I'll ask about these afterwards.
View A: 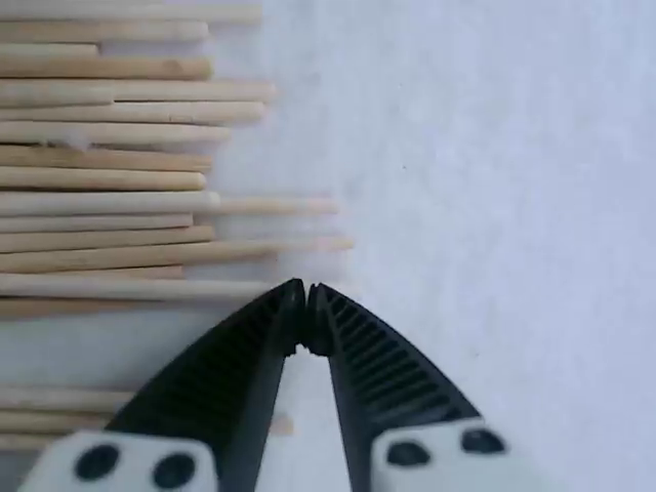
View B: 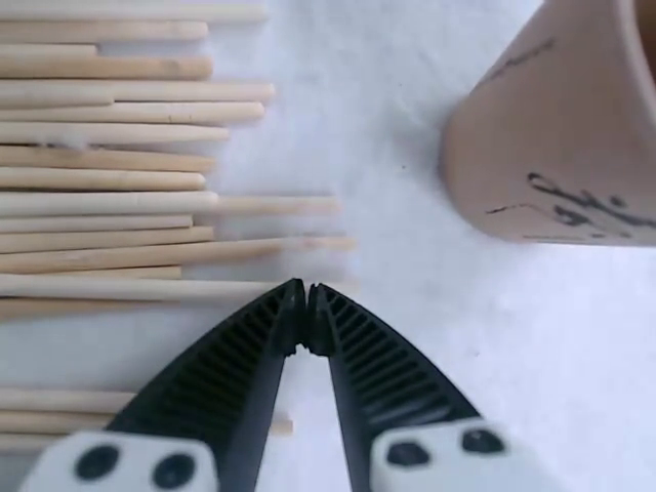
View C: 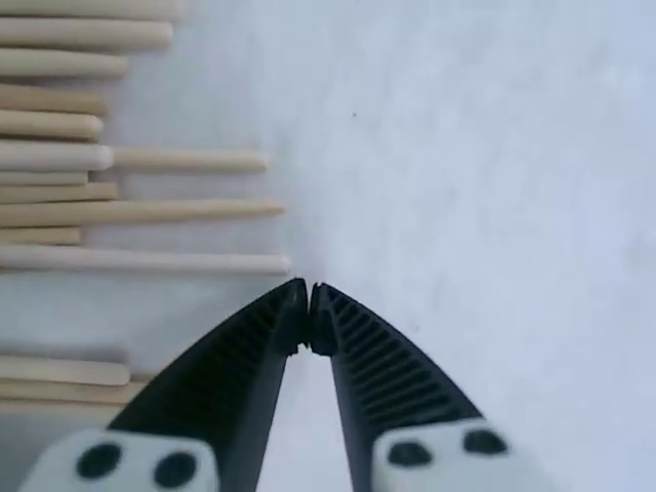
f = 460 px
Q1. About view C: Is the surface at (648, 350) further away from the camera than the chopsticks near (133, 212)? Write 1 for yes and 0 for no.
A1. 1

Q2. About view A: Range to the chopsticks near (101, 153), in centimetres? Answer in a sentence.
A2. From the lens, the chopsticks near (101, 153) is about 13.5 cm away.

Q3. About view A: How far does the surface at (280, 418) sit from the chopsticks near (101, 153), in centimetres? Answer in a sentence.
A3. The 3D distance between the chopsticks near (101, 153) and the surface at (280, 418) comes to 9.4 cm.

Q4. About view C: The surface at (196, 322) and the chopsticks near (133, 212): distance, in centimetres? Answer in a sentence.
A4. The distance separating the surface at (196, 322) and the chopsticks near (133, 212) is roughly 3.5 cm.

